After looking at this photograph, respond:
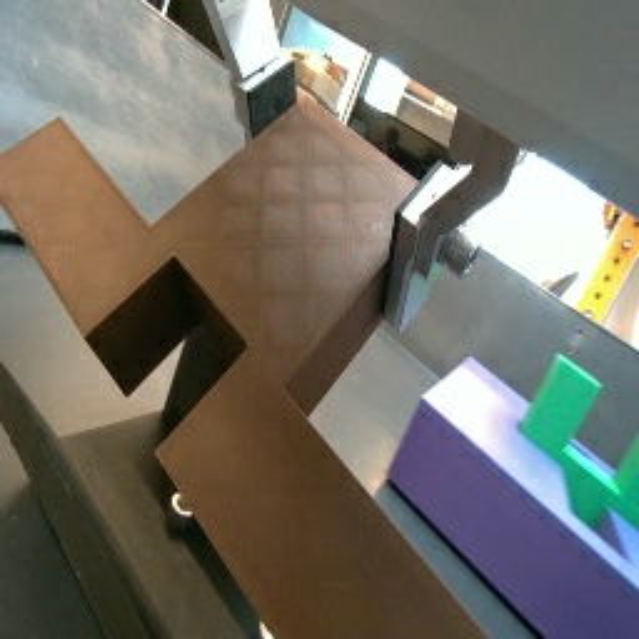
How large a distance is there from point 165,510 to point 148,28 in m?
0.366

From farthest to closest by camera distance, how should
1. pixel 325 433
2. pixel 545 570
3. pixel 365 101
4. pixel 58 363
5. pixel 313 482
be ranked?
pixel 365 101
pixel 325 433
pixel 545 570
pixel 58 363
pixel 313 482

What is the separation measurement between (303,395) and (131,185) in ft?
0.907

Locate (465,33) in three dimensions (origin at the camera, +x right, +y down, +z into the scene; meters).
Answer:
(0.025, -0.035, 0.063)

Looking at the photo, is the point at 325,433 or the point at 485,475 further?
the point at 325,433

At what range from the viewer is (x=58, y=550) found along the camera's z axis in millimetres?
132

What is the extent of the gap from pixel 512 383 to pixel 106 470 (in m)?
0.489

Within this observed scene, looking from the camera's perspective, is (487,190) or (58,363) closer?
(487,190)

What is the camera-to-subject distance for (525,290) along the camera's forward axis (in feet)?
1.675

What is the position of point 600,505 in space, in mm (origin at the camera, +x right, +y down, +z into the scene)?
(216, 105, 289)

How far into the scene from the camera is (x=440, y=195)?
0.348 feet

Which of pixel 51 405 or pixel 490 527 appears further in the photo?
pixel 490 527

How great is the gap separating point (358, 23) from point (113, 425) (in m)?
0.159

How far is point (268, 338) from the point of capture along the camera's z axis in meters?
0.107

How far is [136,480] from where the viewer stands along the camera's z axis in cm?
15.9

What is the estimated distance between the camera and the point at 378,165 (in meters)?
0.136

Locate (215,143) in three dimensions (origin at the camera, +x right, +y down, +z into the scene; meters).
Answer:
(-0.108, -0.147, 0.434)

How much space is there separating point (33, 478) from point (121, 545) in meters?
0.042

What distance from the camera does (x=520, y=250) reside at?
160.6cm

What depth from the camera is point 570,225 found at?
153.0 cm

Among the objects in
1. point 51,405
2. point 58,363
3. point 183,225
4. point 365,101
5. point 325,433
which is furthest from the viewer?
point 365,101

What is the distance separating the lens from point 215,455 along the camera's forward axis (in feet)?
0.303

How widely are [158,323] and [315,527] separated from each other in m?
0.074
